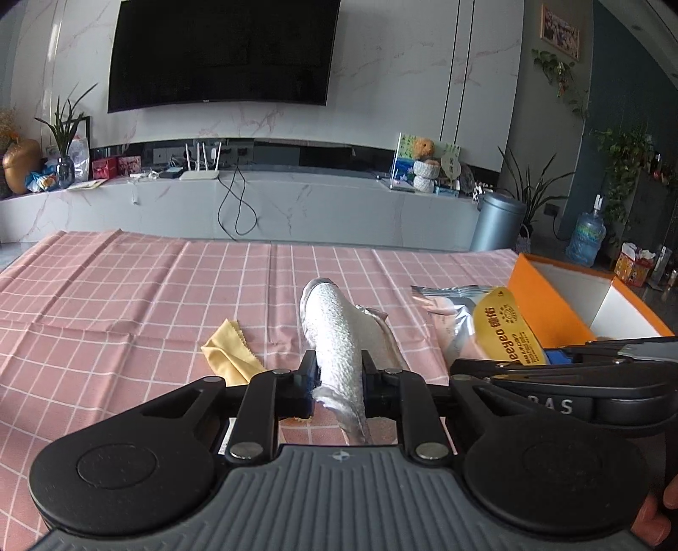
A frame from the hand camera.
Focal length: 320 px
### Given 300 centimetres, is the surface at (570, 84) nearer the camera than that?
yes

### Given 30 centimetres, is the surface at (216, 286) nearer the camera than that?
no

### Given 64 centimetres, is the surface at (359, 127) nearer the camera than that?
no

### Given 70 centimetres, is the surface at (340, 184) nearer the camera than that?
no

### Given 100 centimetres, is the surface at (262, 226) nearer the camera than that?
no

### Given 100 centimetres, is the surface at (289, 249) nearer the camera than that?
yes

